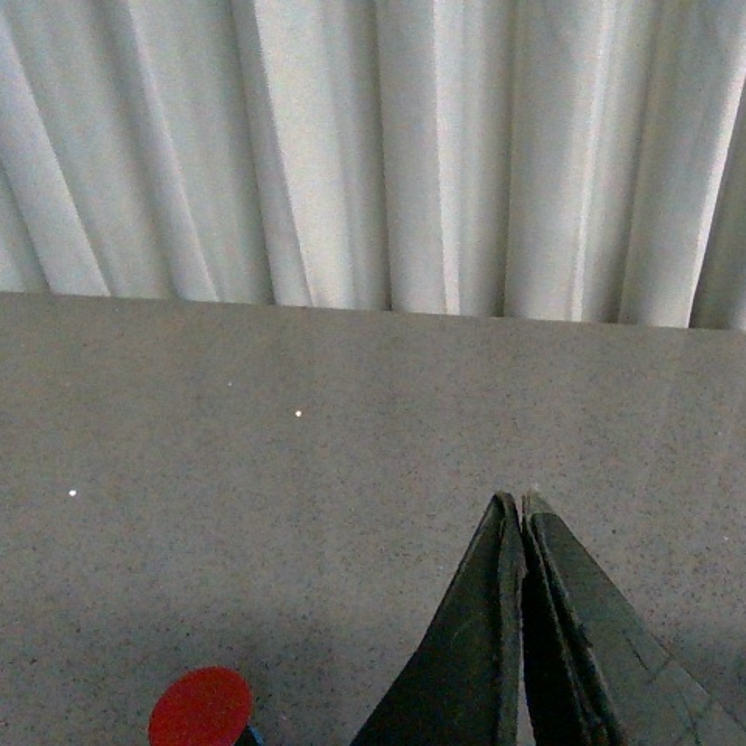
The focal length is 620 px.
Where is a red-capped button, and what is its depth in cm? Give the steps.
Pixel: (205, 707)
Edges: (156, 706), (250, 706)
Span in pixels = 250 - 156 = 94 px
Real span ≈ 3.1 cm
Distance from the camera = focal length · real span / span in pixels = 620 · 3.1 / 94 = 20.4 cm
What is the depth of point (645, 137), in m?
0.606
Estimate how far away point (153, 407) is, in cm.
53.8
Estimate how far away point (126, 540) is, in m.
0.407
